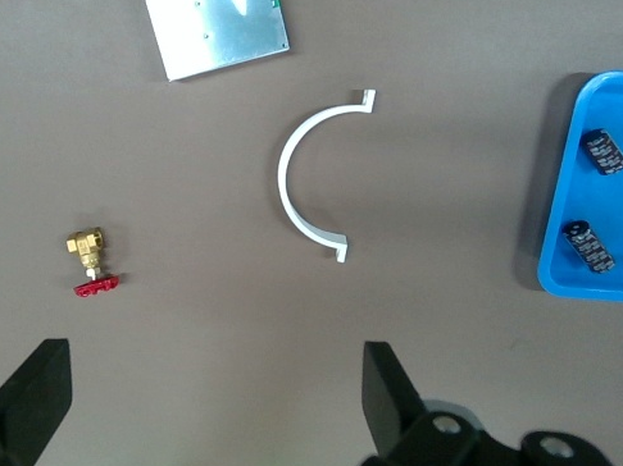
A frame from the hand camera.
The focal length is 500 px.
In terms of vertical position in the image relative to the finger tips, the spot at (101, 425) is further down.
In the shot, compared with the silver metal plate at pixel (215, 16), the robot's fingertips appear lower.
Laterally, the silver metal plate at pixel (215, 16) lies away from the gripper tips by 2 cm left.
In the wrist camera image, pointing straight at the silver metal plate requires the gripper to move up.
